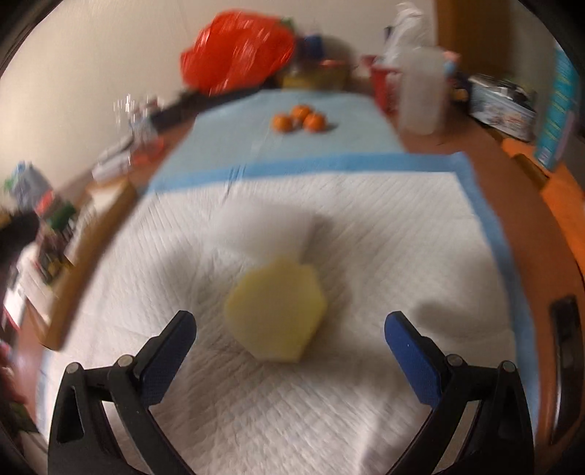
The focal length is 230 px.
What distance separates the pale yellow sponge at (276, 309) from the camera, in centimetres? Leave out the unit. 13.4
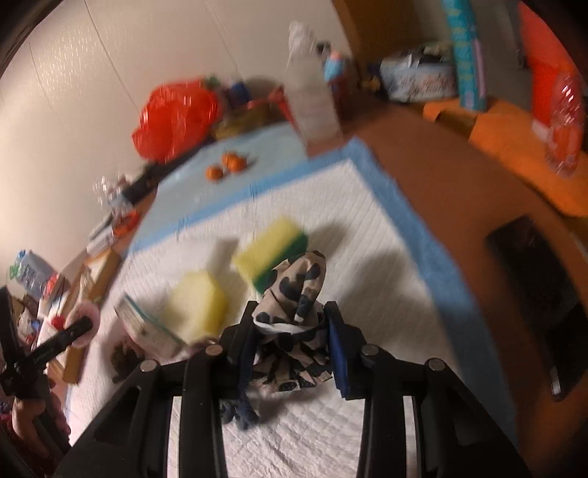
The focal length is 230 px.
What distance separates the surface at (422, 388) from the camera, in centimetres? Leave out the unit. 6.2
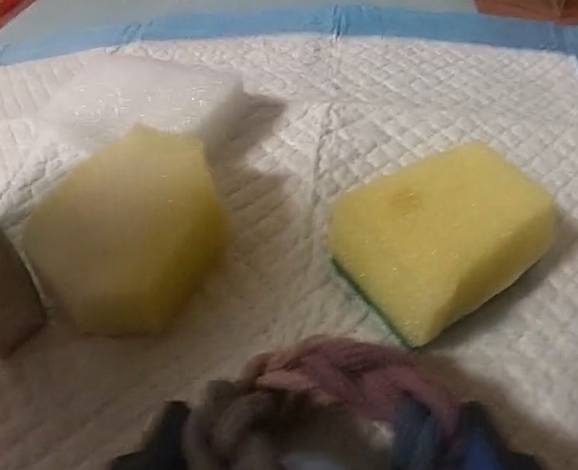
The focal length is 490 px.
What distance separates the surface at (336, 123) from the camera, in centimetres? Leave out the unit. 20.1
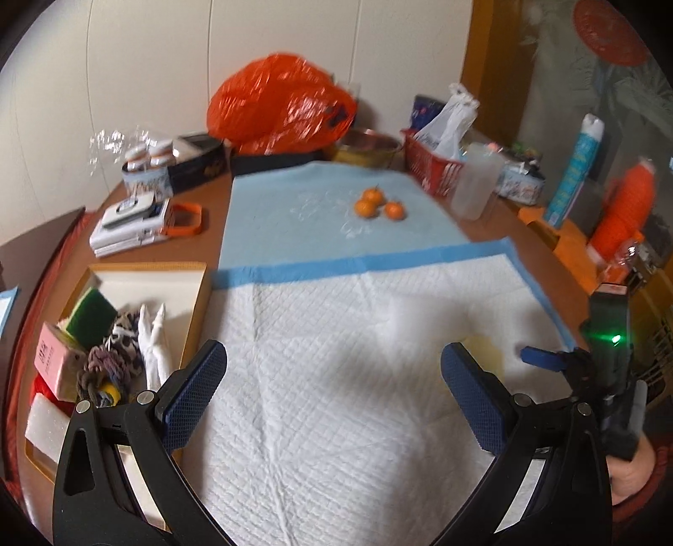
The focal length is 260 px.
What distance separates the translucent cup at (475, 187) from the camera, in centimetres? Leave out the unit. 39.4
